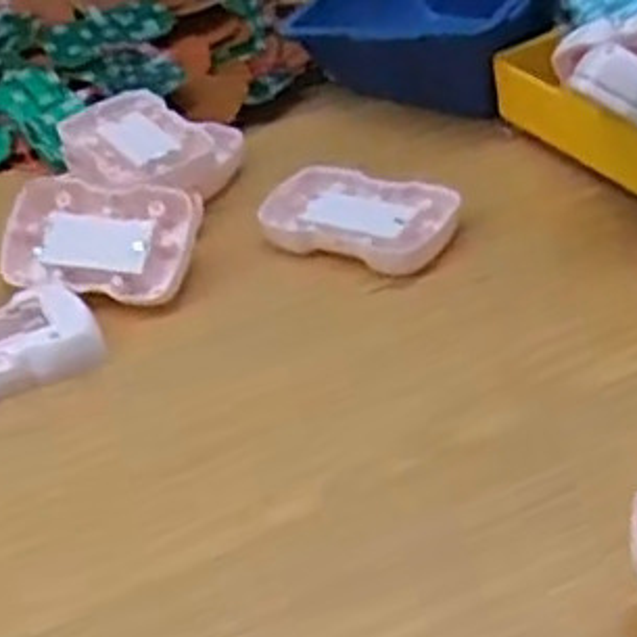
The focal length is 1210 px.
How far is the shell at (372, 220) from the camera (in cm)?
55.9
